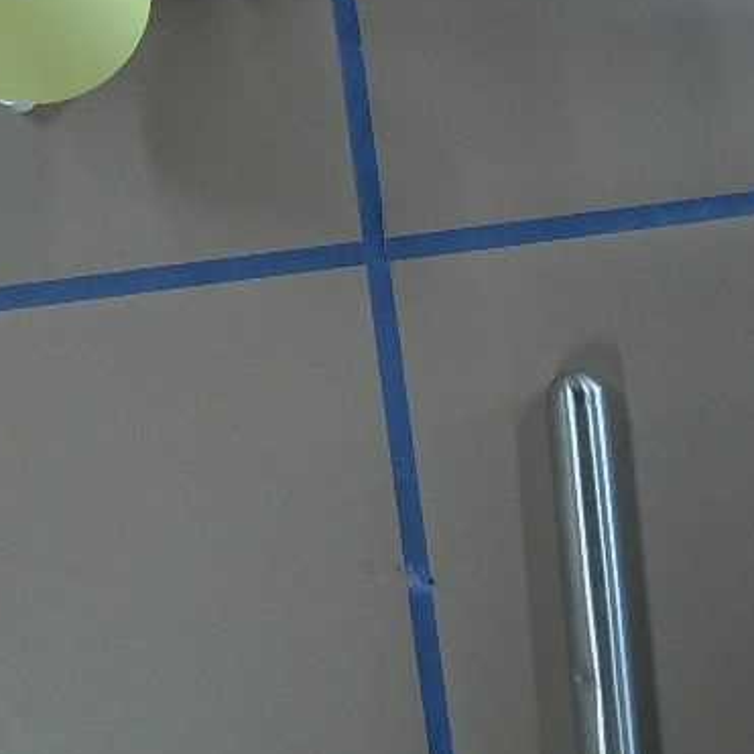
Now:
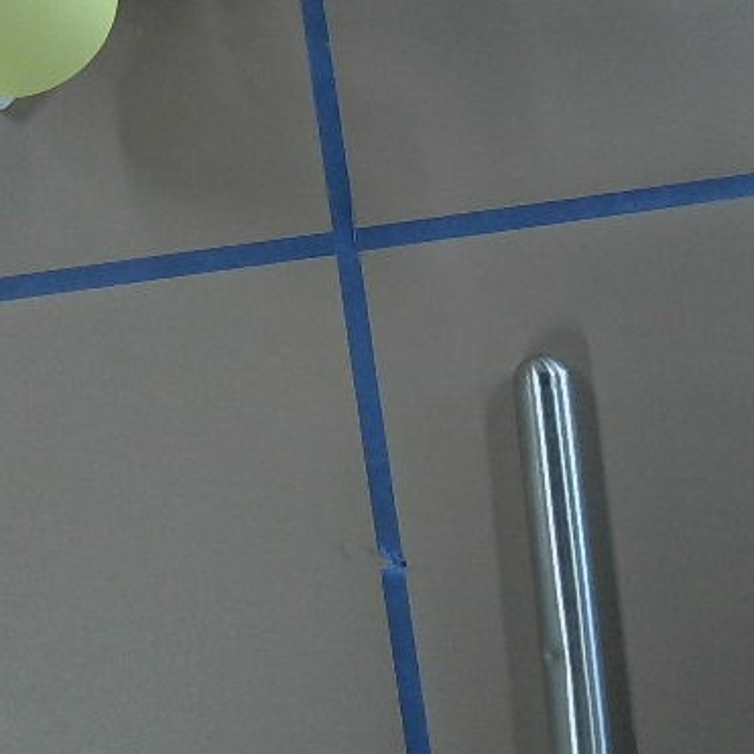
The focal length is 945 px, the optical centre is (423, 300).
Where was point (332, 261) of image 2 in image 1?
[362, 271]
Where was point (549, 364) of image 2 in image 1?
[583, 381]
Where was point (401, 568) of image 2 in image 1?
[428, 585]
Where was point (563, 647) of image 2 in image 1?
[594, 669]
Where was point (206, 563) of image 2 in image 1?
[230, 579]
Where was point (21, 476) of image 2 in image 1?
[42, 487]
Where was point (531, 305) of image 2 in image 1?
[565, 319]
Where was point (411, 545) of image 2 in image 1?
[439, 563]
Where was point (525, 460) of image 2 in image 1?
[557, 477]
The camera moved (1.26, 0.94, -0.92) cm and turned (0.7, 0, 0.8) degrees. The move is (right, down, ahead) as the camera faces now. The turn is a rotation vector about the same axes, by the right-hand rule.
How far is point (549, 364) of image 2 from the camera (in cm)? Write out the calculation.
In image 1: (583, 381)
Lens distortion: small
Without the rotation = (583, 381) rotated by (-0.7, 0, -0.8) degrees = (584, 390)
Shift in x = 584 − 549 = 35 px
Pixels from centre = 584 − 423 = 161 px
Depth = (focal length × move right − pixels from centre × move ahead) / shift = (945 × 1.26 − 161 × (-0.92)) / 35 = (1190.7 − (-148.12)) / 35 = 1338.82 / 35 = 38.3 cm
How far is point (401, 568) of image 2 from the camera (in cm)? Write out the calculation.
In image 1: (428, 585)
Lens distortion: small
Without the rotation = (428, 585) rotated by (-0.7, 0, -0.8) degrees = (432, 598)
Shift in x = 432 − 401 = 31 px
Pixels from centre = 432 − 423 = 9 px
Depth = (focal length × move right − pixels from centre × move ahead) / shift = (945 × 1.26 − 9 × (-0.92)) / 31 = (1190.7 − (-8.28)) / 31 = 1198.98 / 31 = 38.7 cm
